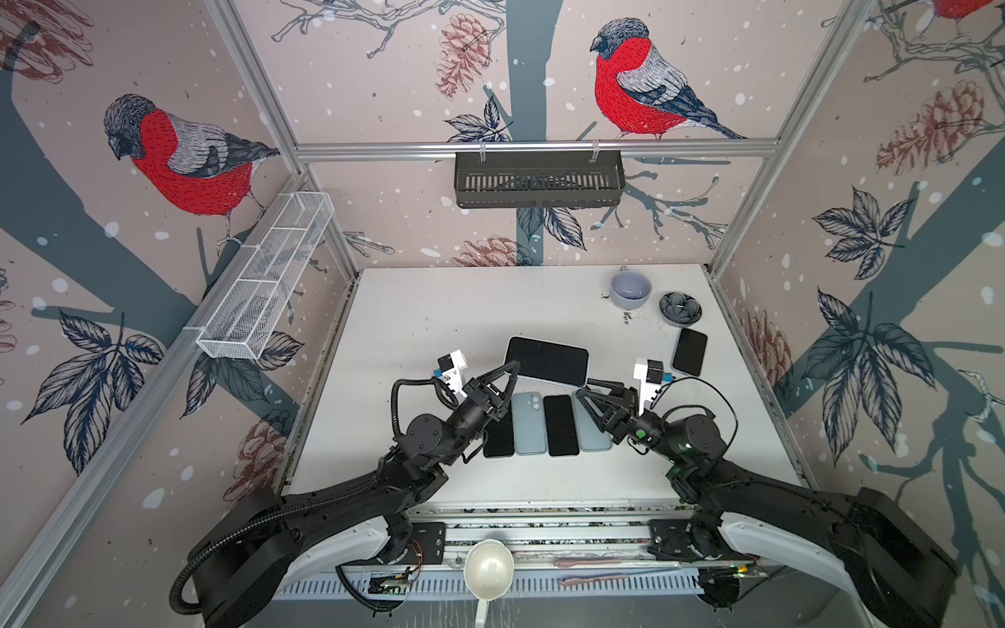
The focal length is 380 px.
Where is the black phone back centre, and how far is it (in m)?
(562, 437), 0.884 m
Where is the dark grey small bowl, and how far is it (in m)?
(679, 309), 1.117 m
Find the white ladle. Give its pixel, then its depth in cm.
(488, 564), 71.4 cm
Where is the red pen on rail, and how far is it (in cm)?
(591, 579), 68.5 cm
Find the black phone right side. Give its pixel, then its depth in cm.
(689, 357), 101.7 cm
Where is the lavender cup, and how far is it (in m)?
(630, 290), 1.146 m
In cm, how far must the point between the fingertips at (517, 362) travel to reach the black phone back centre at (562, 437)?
30.2
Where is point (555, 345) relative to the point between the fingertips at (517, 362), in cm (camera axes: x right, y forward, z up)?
7.0, 1.1, 3.0
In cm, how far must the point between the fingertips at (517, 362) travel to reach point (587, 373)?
12.6
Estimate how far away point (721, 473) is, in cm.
59.9
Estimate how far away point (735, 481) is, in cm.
57.2
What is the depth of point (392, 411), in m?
0.568
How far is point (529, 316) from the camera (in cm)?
113.5
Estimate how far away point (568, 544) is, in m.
0.754
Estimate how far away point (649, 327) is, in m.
1.103
